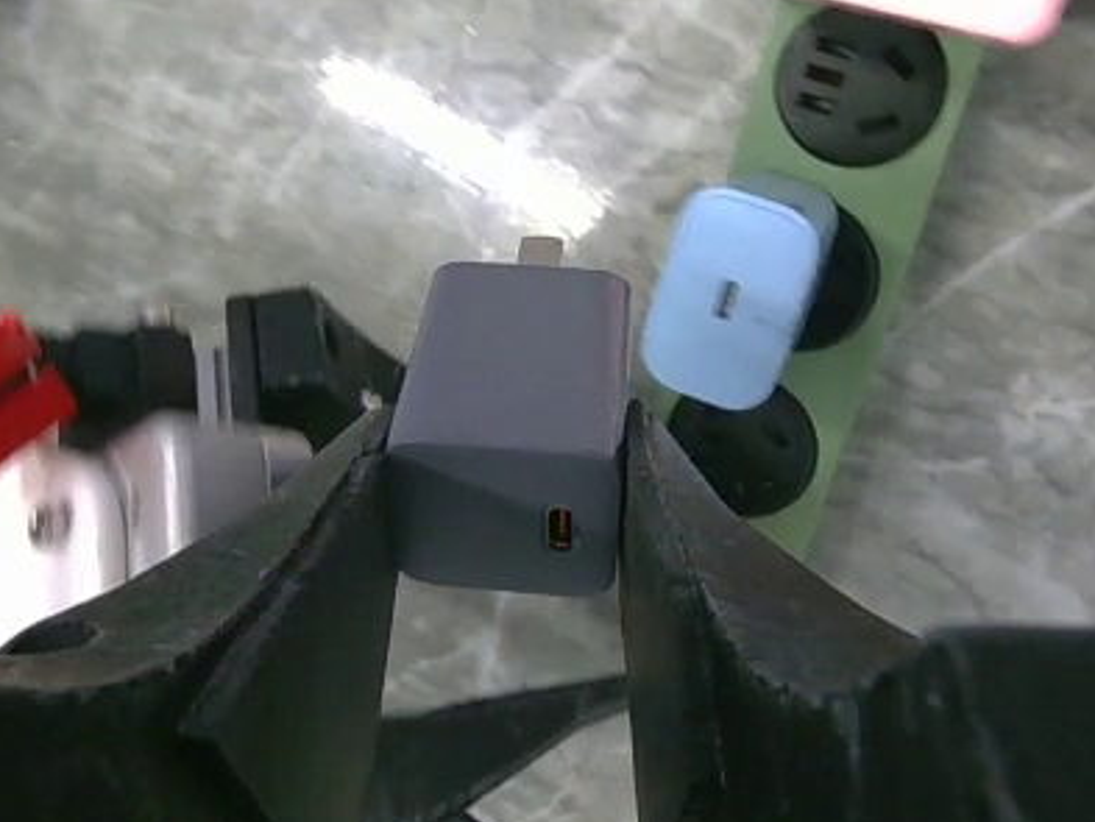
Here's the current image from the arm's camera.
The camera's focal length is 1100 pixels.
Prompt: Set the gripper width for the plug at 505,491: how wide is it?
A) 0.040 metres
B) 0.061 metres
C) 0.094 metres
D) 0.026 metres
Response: D

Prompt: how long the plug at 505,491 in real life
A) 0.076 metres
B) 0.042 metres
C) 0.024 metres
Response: B

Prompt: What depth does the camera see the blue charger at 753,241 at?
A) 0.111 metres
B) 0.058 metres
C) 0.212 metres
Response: C

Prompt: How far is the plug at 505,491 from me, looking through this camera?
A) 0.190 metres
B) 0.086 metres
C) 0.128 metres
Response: C

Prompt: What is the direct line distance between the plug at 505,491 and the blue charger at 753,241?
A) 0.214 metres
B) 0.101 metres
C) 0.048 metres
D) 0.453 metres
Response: B

